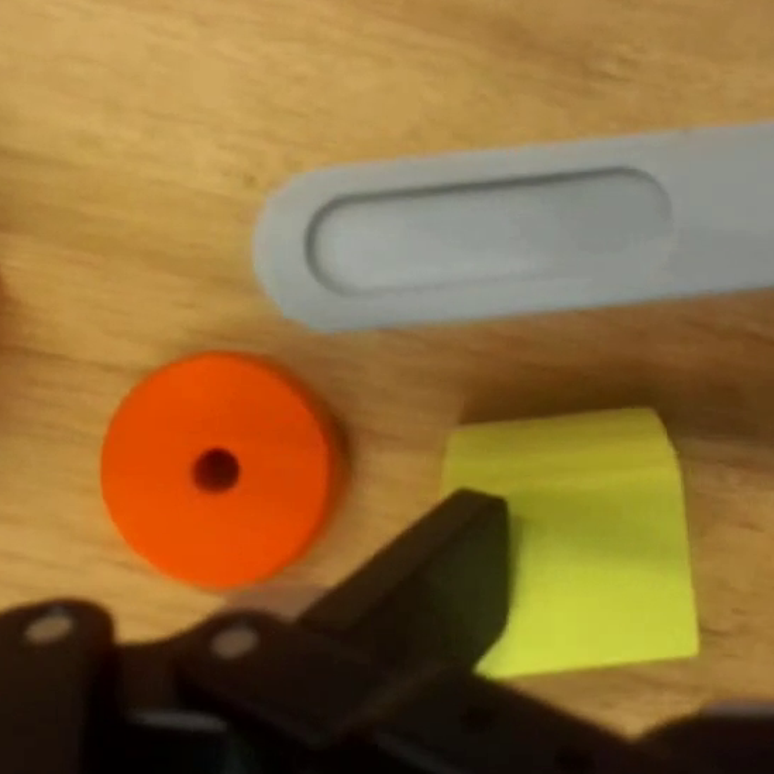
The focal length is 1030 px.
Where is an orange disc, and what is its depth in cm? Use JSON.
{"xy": [222, 463], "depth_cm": 16.5}
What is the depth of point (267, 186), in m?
0.17
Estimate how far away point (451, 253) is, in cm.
11.7
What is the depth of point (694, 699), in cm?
17.7
